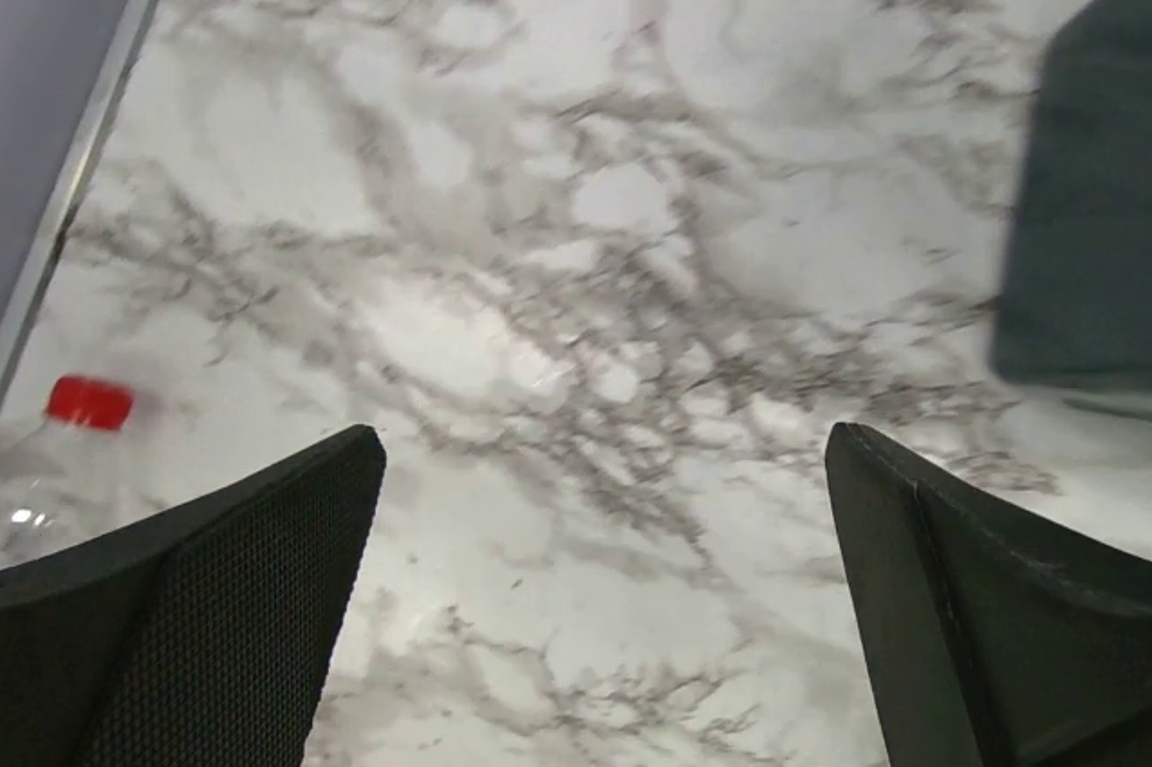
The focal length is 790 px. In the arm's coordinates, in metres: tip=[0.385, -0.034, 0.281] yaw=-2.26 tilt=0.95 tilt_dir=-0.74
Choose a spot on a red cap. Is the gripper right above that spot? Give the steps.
Red cap: at (89, 401)
Spot straight below the gripper: (583, 413)
Error right in the image ≈ -0.227 m
Error up in the image ≈ 0.007 m
Image right, in the arm's axes = (cos(yaw), sin(yaw)) = (cos(-2.26), sin(-2.26)) = (-0.636, -0.772)
Image up, in the arm's axes = (-sin(yaw), cos(yaw)) = (0.772, -0.636)
Move = error right × image right + error up × image up = -0.227 × (-0.636, -0.772) + 0.007 × (0.772, -0.636) = (0.150, 0.171) m
Target = tip + move = (0.385, -0.034) + (0.150, 0.171) = (0.535, 0.137) m
Length of the move = √(0.150² + 0.171²) = 0.227 m
Lined up (within 0.02 m)? 0.227 ≥ 0.02, so no
